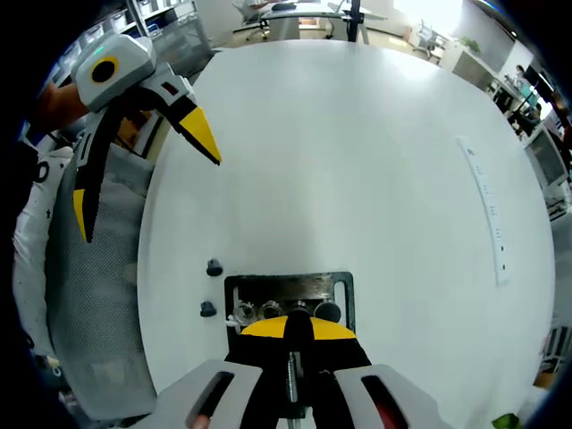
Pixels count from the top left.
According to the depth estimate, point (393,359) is 165 millimeters from the camera.
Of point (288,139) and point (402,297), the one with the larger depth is point (288,139).
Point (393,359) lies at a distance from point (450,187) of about 264 millimeters.
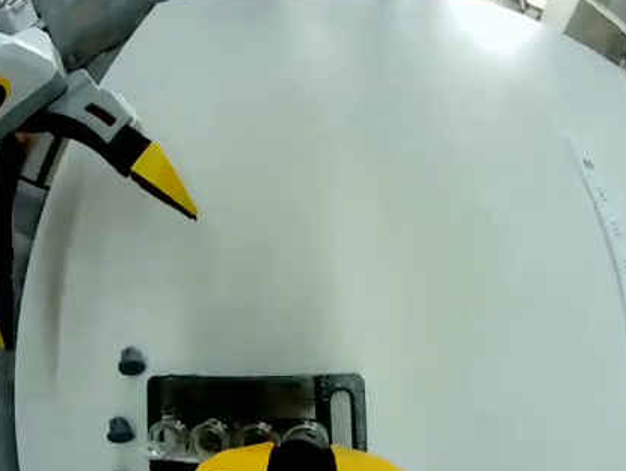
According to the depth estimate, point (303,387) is 139 millimeters from the camera.
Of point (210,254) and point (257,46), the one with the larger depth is point (257,46).
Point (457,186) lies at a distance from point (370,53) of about 202 millimeters.
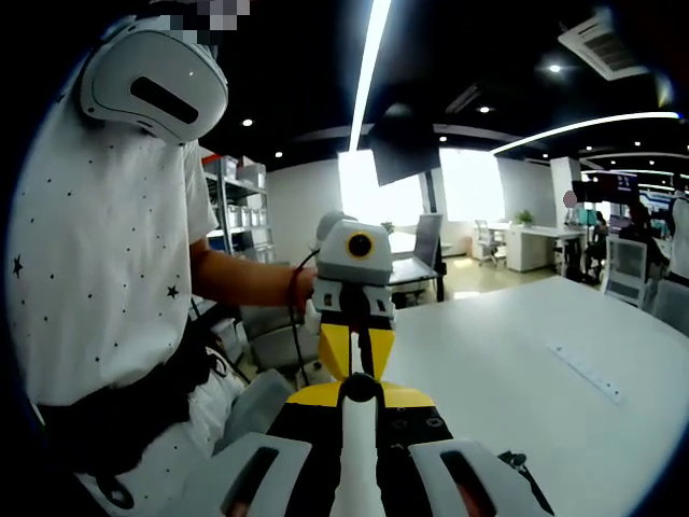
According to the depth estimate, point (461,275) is 3620 millimeters from the camera.
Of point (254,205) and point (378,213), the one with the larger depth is point (378,213).
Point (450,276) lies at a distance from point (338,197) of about 2662 millimeters.
